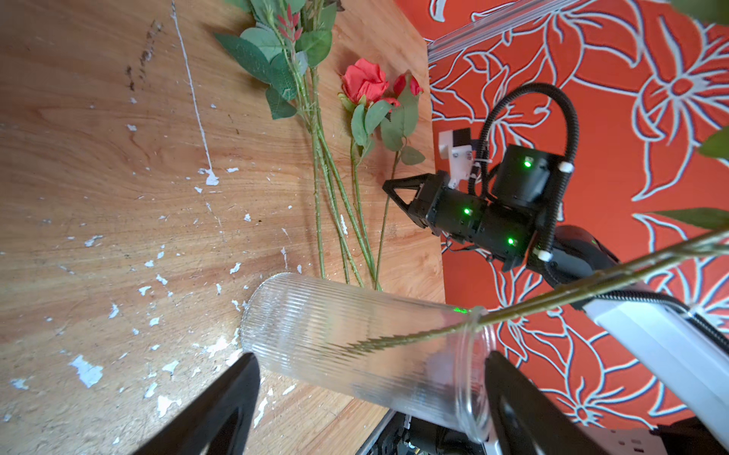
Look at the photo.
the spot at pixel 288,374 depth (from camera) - 21.2 cm
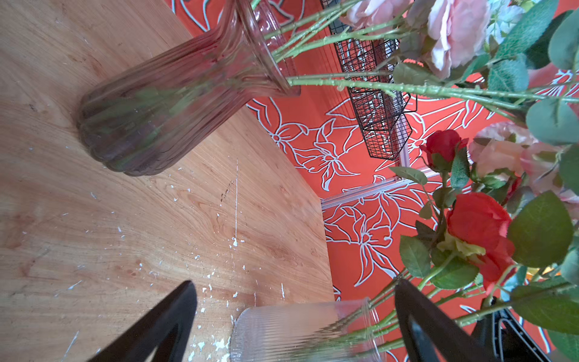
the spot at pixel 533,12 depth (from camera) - 13.8 cm
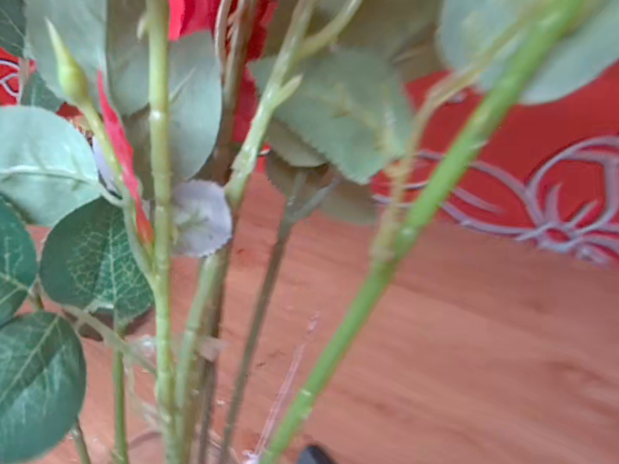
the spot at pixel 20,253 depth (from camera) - 11.9 cm
